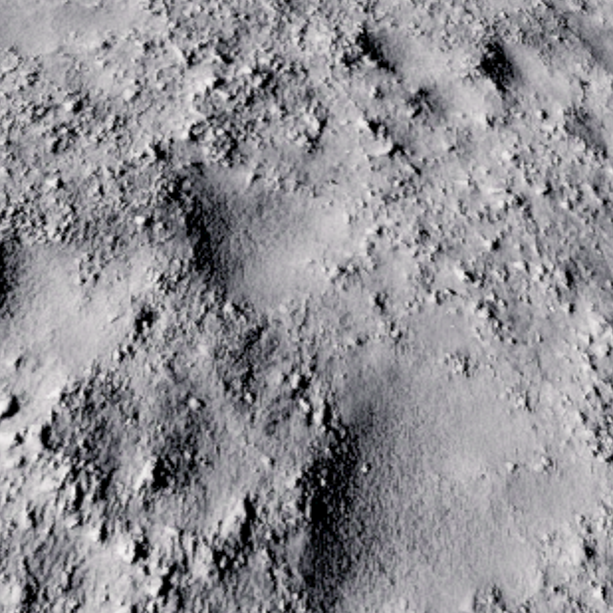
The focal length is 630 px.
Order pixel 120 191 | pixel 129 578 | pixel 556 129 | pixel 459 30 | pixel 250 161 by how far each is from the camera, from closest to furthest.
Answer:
pixel 129 578 < pixel 120 191 < pixel 250 161 < pixel 556 129 < pixel 459 30

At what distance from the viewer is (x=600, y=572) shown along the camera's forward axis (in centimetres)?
284

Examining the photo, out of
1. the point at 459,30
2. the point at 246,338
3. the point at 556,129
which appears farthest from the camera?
the point at 459,30

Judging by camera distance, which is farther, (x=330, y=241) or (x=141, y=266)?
(x=330, y=241)

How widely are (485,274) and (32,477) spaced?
2.59 m

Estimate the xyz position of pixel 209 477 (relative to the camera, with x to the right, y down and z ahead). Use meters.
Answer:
(-0.41, 0.74, 2.81)

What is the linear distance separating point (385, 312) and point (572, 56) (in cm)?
344

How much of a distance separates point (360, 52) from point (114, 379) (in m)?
3.14

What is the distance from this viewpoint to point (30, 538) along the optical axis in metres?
2.57

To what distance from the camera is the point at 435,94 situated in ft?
15.3

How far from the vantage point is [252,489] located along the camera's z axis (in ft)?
9.22

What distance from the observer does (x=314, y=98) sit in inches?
172

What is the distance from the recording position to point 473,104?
4.68 metres

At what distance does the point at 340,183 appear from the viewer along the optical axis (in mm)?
3956

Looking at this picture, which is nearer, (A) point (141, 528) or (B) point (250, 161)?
(A) point (141, 528)

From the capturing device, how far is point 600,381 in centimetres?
345

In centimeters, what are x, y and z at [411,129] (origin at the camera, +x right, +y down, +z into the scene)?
(75, -123, 438)

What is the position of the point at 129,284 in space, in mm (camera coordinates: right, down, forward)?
(-871, -109, 3286)

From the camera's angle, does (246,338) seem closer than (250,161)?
Yes

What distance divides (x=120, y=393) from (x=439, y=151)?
2.65m

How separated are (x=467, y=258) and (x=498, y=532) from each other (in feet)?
5.34

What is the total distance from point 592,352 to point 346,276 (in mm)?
1498

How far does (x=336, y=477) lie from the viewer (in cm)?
290
